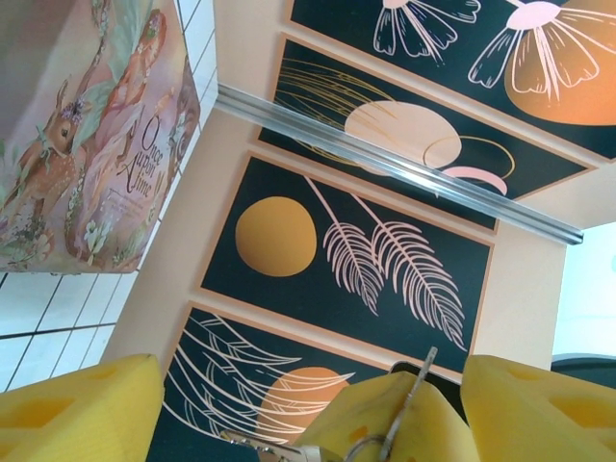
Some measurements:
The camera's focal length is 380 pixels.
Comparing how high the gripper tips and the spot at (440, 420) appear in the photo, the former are higher.
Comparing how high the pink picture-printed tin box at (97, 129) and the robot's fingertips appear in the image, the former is higher.
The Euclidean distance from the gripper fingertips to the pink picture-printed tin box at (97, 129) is 18 cm.
